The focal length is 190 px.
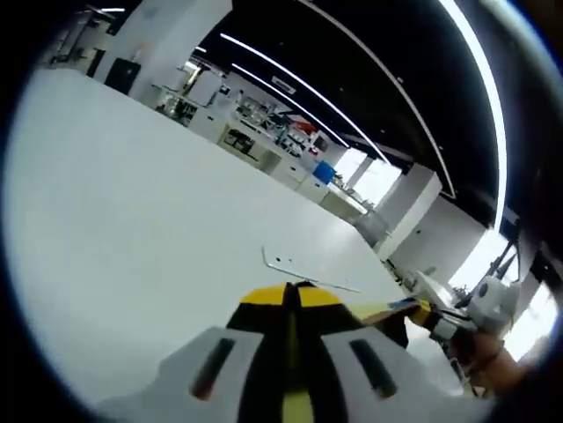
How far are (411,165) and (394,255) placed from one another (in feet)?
8.77

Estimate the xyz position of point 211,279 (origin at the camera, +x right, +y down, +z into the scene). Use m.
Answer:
(-0.105, 0.097, 0.220)

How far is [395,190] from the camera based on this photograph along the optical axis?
168.41 inches

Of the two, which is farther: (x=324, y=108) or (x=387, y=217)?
(x=324, y=108)

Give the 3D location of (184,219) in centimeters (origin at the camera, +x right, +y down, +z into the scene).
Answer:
(-17.8, 2.1, 27.8)

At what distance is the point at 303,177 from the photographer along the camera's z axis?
7.775ft

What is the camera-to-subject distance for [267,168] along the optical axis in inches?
98.26

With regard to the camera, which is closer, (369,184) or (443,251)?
(443,251)

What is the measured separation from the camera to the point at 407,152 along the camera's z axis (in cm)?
405.3

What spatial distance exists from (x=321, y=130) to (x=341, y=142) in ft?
2.55

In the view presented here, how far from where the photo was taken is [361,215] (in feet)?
9.80

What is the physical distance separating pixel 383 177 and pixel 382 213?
1.65 meters

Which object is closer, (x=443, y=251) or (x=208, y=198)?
(x=208, y=198)

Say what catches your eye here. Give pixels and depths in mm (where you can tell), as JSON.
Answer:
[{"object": "garment", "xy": [389, 328]}, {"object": "white table", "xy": [132, 203], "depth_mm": 214}]

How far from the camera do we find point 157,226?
0.22m

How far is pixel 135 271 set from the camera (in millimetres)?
146

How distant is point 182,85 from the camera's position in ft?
5.27

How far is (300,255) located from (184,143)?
537 millimetres
